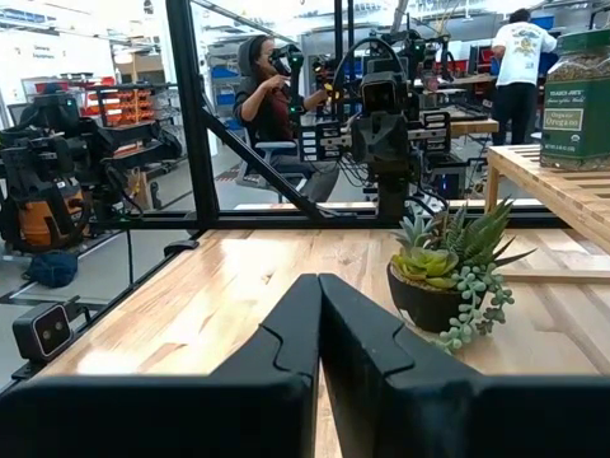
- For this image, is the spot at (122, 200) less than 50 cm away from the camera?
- no
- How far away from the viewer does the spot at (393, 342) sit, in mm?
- about 70 mm
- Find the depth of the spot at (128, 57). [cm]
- about 469 cm
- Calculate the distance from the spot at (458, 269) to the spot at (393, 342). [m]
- about 0.37 m
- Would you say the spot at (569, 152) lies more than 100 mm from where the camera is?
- yes
